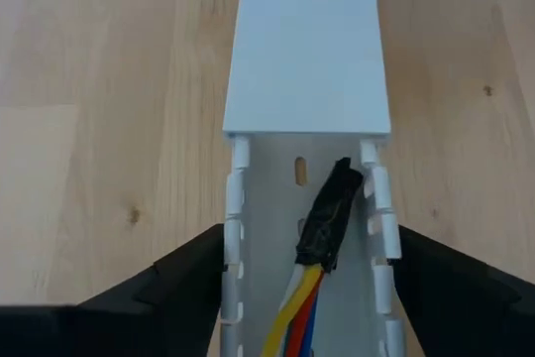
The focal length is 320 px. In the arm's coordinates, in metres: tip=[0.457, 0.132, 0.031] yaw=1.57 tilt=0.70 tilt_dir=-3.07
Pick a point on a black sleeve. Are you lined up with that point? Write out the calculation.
Black sleeve: pixel (329, 214)
Going straight down, the gripper lands at: (312, 237)
Gap right in the image ≈ 0.006 m
Gap up in the image ≈ 0.007 m
Image right, in the arm's axes = (cos(yaw), sin(yaw)) = (cos(1.57), sin(1.57)) = (0.001, 1.000)
Image up, in the arm's axes = (-sin(yaw), cos(yaw)) = (-1.000, 0.001)
Move = gap right * image right + gap up * image up = 0.006 * (0.001, 1.000) + 0.007 * (-1.000, 0.001) = (-0.007, 0.006) m
New position = tip + move = (0.457, 0.132) + (-0.007, 0.006) = (0.450, 0.138) m
Length of the move = sqrt((-0.007)^2 + 0.006^2) = 0.009 m
Lined up (within 0.02 m)? 0.009 < 0.02, so yes
